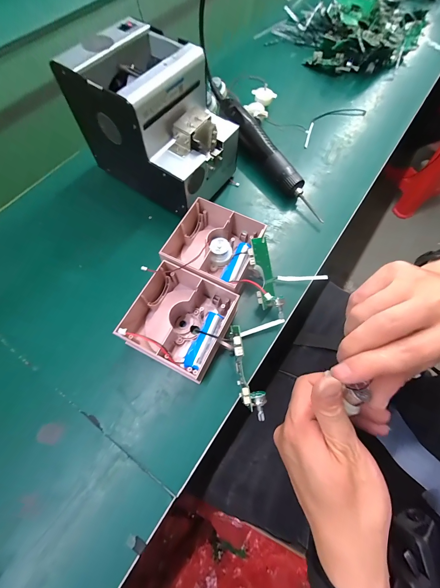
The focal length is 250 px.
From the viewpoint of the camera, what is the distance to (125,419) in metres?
0.27

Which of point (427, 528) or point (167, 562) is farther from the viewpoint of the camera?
point (167, 562)

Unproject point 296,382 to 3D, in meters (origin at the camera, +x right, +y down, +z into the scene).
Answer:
(0.069, 0.080, 0.225)

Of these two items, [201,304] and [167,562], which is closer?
[201,304]

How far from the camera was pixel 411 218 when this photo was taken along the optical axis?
1.25 m

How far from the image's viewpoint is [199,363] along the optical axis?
10.55 inches

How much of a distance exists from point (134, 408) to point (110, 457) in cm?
4.9

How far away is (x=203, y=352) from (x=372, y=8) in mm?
738

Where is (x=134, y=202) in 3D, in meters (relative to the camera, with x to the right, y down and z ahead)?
(-0.131, -0.141, 0.383)

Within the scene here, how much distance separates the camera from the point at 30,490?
0.24m

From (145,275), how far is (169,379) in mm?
143

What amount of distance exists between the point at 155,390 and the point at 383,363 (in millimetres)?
228

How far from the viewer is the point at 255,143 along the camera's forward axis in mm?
392

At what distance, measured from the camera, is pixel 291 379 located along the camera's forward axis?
17.11 inches

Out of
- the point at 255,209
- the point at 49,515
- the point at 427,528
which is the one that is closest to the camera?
the point at 427,528

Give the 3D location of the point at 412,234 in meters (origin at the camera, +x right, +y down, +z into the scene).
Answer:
(0.949, -0.294, 1.226)

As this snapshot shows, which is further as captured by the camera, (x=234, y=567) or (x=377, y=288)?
(x=234, y=567)

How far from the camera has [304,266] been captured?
0.36 metres

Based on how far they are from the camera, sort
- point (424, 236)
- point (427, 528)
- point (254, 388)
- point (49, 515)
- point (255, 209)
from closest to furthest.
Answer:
point (427, 528) → point (49, 515) → point (255, 209) → point (254, 388) → point (424, 236)

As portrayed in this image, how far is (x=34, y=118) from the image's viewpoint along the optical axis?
15.65 inches

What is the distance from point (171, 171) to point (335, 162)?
11.67 inches

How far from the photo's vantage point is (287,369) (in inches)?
17.78

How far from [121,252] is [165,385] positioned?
7.79 inches
